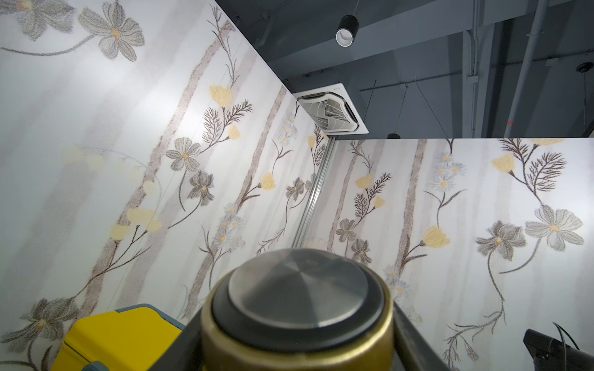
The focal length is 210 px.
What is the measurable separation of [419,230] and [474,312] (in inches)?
10.33

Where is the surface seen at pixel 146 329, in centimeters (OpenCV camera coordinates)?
(-29.9, 26.3, 39.7)

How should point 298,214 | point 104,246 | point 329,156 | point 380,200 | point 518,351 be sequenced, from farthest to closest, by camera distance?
1. point 329,156
2. point 298,214
3. point 380,200
4. point 518,351
5. point 104,246

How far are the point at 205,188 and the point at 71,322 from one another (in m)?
0.401

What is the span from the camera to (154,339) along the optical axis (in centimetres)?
38.0

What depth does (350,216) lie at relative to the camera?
3.066 feet

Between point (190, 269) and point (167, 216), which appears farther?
point (190, 269)

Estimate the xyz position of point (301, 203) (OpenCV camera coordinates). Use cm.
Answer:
(-0.4, 9.6, 105.2)

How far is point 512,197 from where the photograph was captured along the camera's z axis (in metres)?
0.666

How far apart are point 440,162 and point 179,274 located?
997 mm

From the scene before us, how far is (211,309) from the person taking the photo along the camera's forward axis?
0.069m

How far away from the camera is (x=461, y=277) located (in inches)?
25.97

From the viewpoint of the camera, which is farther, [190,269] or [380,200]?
[380,200]

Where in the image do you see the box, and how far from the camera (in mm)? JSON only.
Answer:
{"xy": [122, 337], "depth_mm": 357}

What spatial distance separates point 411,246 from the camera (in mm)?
765

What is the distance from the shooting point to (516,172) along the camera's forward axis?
2.246 ft

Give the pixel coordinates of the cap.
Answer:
[297, 296]

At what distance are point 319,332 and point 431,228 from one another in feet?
2.763

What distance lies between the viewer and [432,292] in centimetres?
68.4
